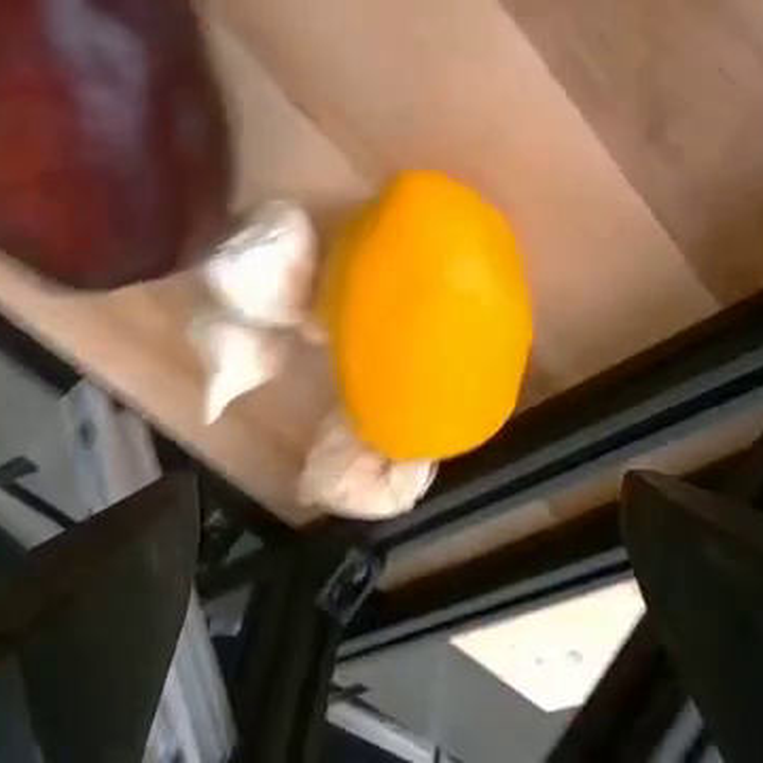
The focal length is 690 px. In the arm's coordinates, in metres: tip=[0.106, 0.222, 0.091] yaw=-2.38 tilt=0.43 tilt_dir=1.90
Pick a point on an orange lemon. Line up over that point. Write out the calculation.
Orange lemon: at (433, 314)
Where the gripper would land: (467, 255)
Offset right in the image ≈ -0.006 m
Offset up in the image ≈ -0.012 m
Image right, in the arm's axes = (cos(yaw), sin(yaw)) = (cos(-2.38), sin(-2.38)) = (-0.724, -0.690)
Image up, in the arm's axes = (-sin(yaw), cos(yaw)) = (0.690, -0.724)
Move = offset right × image right + offset up × image up = -0.006 × (-0.724, -0.690) + (-0.012) × (0.690, -0.724) = (-0.004, 0.013) m
New position = tip + move = (0.106, 0.222) + (-0.004, 0.013) = (0.102, 0.235) m
Distance to move = √((-0.004)² + 0.013²) = 0.014 m
Lined up to begin with (within 0.02 m)? 0.014 < 0.02, so yes
